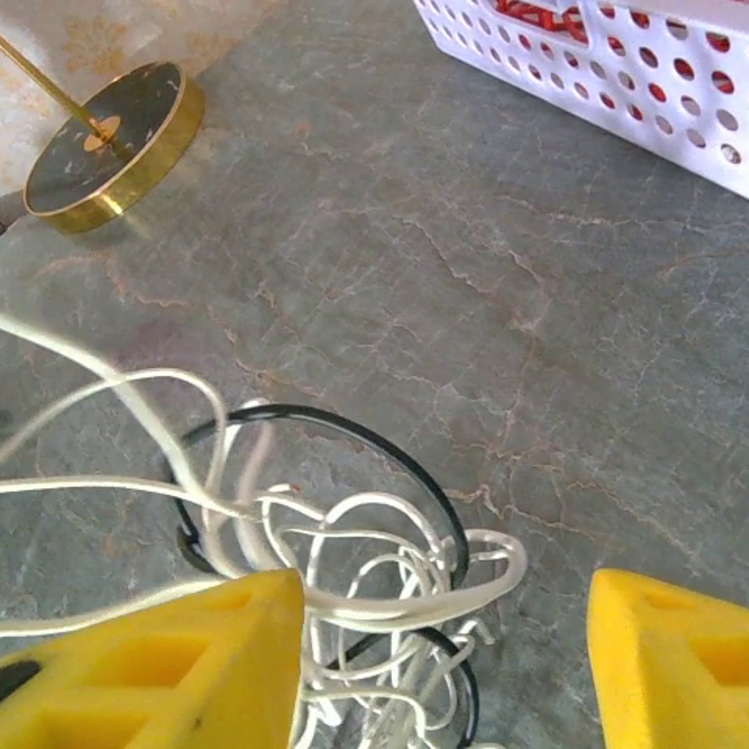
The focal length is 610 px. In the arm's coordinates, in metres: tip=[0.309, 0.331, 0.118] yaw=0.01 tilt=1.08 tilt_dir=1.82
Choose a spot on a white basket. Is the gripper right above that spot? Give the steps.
White basket: pixel (668, 74)
Spot straight below the gripper: (588, 671)
Offset right in the picture ~ 0.060 m
Offset up in the picture ~ 0.165 m
Picture right, in the arm's axes = (cos(yaw), sin(yaw)) = (cos(0.01), sin(0.01)) = (1.000, 0.010)
Picture up, in the arm's axes = (-sin(yaw), cos(yaw)) = (-0.010, 1.000)
Move = offset right * picture right + offset up * picture up = 0.060 * (1.000, 0.010) + 0.165 * (-0.010, 1.000) = (0.058, 0.166) m
Target = tip + move = (0.309, 0.331) + (0.058, 0.166) = (0.367, 0.497) m
Length of the move = sqrt(0.058**2 + 0.166**2) = 0.176 m
Lined up (within 0.02 m)? 0.176 >= 0.02, so no
